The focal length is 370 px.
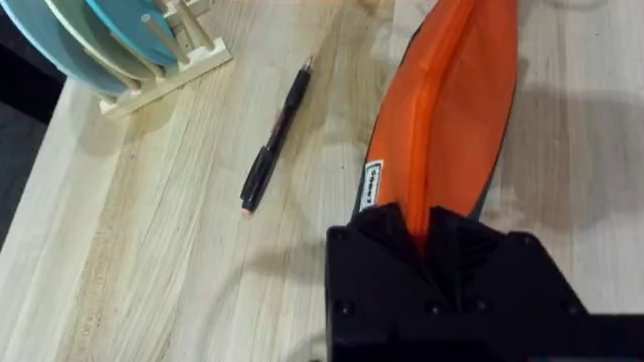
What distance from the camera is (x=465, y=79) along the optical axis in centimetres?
20.6

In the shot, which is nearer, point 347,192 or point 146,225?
point 347,192

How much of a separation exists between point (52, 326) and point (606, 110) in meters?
0.456

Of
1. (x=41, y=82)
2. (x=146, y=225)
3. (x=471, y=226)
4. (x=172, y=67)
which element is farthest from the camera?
(x=41, y=82)

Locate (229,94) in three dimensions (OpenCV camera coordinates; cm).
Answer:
(-8.0, -8.1, 32.8)

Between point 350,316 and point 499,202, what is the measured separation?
0.199 metres

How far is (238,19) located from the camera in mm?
351

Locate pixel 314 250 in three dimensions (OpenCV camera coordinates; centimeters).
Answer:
(-0.4, 5.0, 27.4)

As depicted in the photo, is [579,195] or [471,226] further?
[579,195]

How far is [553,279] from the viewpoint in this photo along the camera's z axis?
0.374ft

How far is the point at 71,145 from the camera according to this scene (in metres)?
0.341

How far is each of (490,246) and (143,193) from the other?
27.9cm

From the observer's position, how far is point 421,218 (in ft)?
0.551

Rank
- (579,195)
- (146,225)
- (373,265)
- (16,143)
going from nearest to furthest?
(373,265) → (579,195) → (146,225) → (16,143)

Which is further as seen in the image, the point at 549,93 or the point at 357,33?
the point at 357,33

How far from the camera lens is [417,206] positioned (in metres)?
0.170

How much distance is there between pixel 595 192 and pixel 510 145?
63 millimetres

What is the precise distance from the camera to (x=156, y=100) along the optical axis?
33.9 centimetres

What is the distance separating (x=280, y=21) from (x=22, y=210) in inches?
11.41

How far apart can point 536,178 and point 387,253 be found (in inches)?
7.42

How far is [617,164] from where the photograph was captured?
0.257 meters

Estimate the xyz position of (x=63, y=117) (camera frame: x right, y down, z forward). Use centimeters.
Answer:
(-24.6, -6.5, 35.2)

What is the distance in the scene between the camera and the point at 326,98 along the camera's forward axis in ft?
1.017
